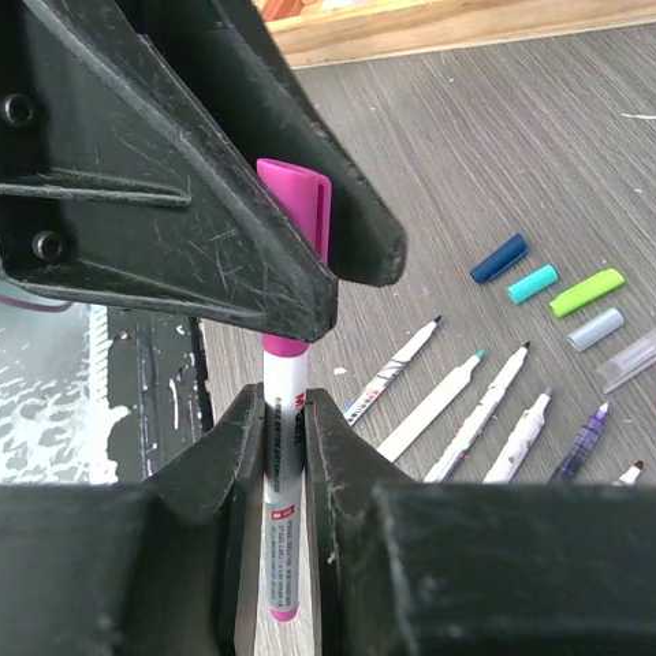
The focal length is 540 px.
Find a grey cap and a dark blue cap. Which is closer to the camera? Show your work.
Grey cap: at (593, 331), depth ≈ 31.2 cm
Dark blue cap: at (514, 249), depth ≈ 35.8 cm
Compare the depths: 31.2 < 35.8
Closer to the camera: grey cap
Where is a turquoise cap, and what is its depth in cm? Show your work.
Position in the image: (544, 276)
Endpoints: (510, 297), (555, 271)
Size in pixels = √((555 − 510)² + (297 − 271)²) = 52 px
Actual size ≈ 3.2 cm
Depth = focal length × actual size ÷ size in pixels = 540 × 3.2 ÷ 52 = 33.2 cm
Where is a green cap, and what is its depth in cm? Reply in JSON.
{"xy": [596, 286], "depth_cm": 32.1}
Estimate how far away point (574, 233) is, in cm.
35.1
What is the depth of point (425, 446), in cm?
34.2
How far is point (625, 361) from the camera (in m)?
0.30
